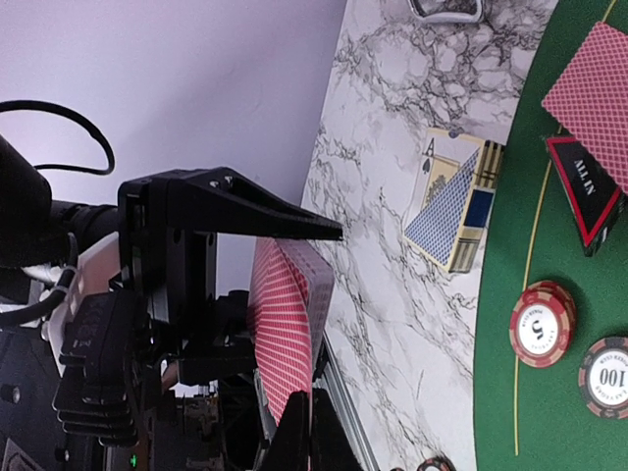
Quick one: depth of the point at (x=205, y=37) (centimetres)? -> Maybe 45.8 cm.
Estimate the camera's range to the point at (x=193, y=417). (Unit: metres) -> 2.945 m or so.
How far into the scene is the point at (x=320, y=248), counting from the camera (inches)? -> Close to 19.8 in.
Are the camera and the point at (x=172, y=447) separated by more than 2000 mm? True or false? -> true
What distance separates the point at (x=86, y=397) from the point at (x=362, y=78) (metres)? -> It comes to 0.420 m.
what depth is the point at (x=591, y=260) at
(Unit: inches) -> Looks like 4.9 in.
